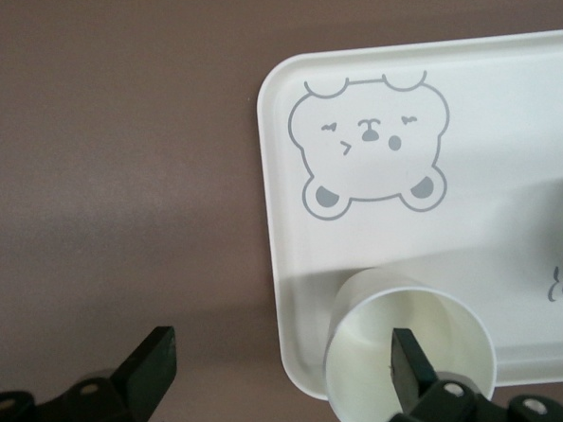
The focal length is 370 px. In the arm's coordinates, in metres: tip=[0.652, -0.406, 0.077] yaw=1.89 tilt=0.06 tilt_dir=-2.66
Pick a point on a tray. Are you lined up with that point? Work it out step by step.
Tray: at (443, 163)
Going straight down, the gripper lands at: (292, 300)
Gap right in the image ≈ 0.099 m
Gap up in the image ≈ 0.088 m
Image right, in the arm's axes = (cos(yaw), sin(yaw)) = (cos(1.89), sin(1.89)) = (-0.314, 0.949)
Image up, in the arm's axes = (-sin(yaw), cos(yaw)) = (-0.949, -0.314)
Move = gap right × image right + gap up × image up = 0.099 × (-0.314, 0.949) + 0.088 × (-0.949, -0.314) = (-0.115, 0.066) m
Goal = tip + move = (0.652, -0.406) + (-0.115, 0.066) = (0.537, -0.340) m
Distance to move = √((-0.115)² + 0.066²) = 0.133 m
Lined up (within 0.02 m)? 0.133 ≥ 0.02, so no
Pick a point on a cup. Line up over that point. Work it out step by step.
Cup: at (428, 307)
Going straight down, the gripper lands at: (292, 300)
Gap right in the image ≈ 0.089 m
Gap up in the image ≈ -0.005 m
Image right, in the arm's axes = (cos(yaw), sin(yaw)) = (cos(1.89), sin(1.89)) = (-0.314, 0.949)
Image up, in the arm's axes = (-sin(yaw), cos(yaw)) = (-0.949, -0.314)
Move = gap right × image right + gap up × image up = 0.089 × (-0.314, 0.949) + (-0.005) × (-0.949, -0.314) = (-0.023, 0.086) m
Goal = tip + move = (0.652, -0.406) + (-0.023, 0.086) = (0.629, -0.320) m
Distance to move = √((-0.023)² + 0.086²) = 0.089 m
Already lined up (within 0.02 m)? 0.089 ≥ 0.02, so no
